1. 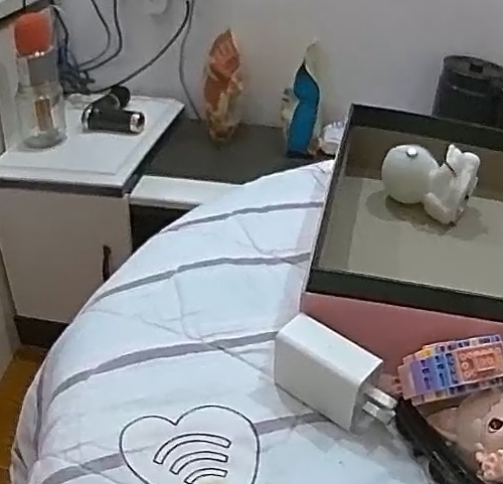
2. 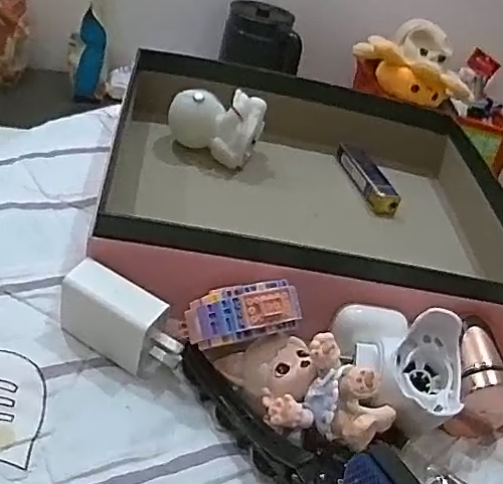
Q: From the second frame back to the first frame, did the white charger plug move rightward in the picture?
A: yes
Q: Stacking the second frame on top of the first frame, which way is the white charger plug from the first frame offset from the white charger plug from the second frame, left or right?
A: right
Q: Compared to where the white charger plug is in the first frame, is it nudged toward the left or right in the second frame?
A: left
